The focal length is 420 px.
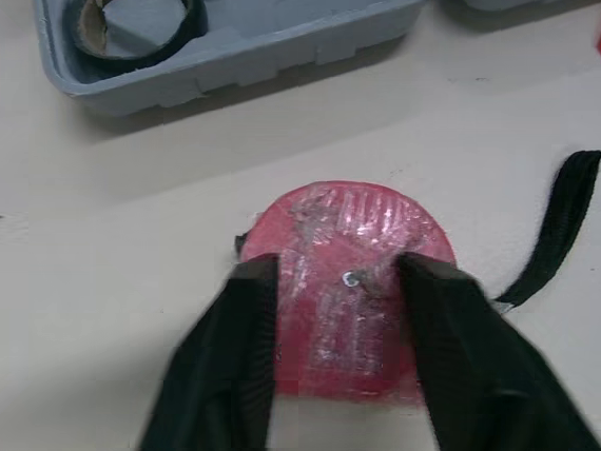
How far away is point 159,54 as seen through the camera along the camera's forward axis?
0.13 metres

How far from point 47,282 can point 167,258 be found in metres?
0.04

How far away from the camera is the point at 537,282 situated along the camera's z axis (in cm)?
11.2

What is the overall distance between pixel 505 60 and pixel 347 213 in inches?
3.25

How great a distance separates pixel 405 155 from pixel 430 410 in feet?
0.25

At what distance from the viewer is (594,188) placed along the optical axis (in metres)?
0.12

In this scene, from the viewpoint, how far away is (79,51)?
12.5cm

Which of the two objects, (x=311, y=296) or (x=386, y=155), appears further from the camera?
(x=386, y=155)

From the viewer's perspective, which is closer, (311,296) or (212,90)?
(311,296)

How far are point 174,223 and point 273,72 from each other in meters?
0.06

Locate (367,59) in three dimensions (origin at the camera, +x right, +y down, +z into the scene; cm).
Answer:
(2.2, -5.5, 13.7)

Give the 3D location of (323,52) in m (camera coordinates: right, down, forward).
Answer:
(0.007, -0.053, 0.126)

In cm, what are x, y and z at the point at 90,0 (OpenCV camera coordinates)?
(-6.7, -7.2, 13.1)

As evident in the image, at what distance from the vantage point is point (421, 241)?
10.0 cm

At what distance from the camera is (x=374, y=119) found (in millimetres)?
131

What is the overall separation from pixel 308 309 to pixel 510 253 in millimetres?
63

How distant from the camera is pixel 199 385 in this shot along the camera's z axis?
6.0 centimetres

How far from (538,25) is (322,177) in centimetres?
9.1

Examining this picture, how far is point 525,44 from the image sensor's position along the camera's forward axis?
13.6cm

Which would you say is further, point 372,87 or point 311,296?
point 372,87

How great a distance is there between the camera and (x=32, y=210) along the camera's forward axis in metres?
0.13
